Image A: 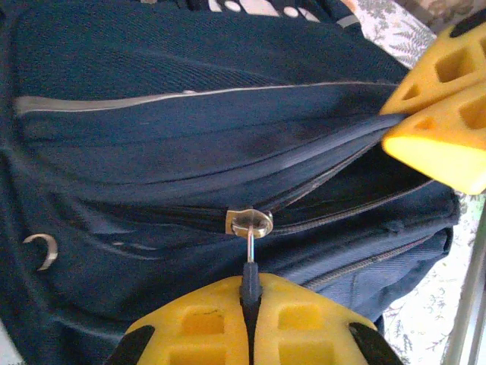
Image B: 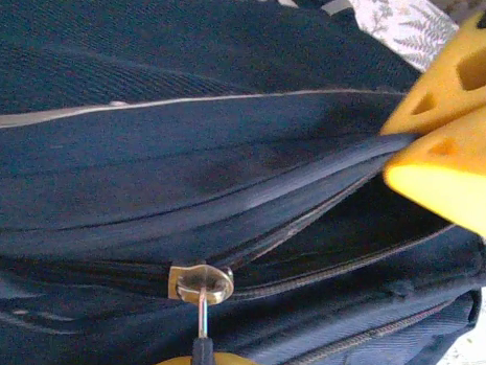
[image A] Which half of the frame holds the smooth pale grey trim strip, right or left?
right
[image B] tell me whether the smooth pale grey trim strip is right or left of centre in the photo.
right
